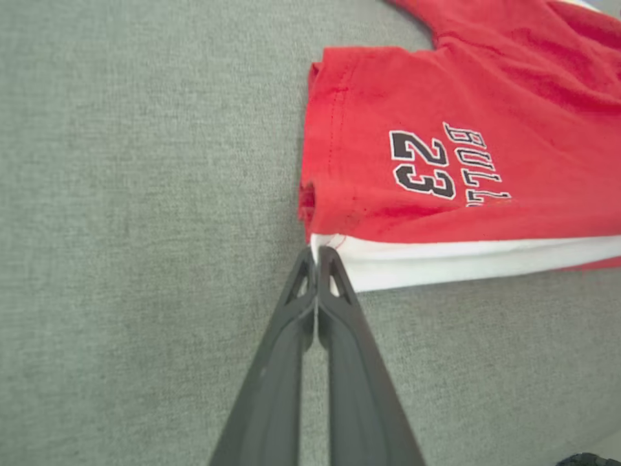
please estimate depth for point column 200, row 390
A) 5 cm B) 15 cm C) 7 cm D) 11 cm
Answer:
D
For this image, determine the depth of point column 108, row 138.
A) 17 cm B) 12 cm
Answer:
B
Point column 35, row 44 or point column 603, row 323, farther from camera?
A) point column 603, row 323 B) point column 35, row 44
Answer:
A
I'm trying to tell which is farther from the camera, point column 506, row 260 or point column 107, row 98.
A) point column 107, row 98 B) point column 506, row 260
Answer:
B
What's the camera depth reading for point column 455, row 430?
A) 5 cm B) 21 cm C) 13 cm D) 8 cm
Answer:
C
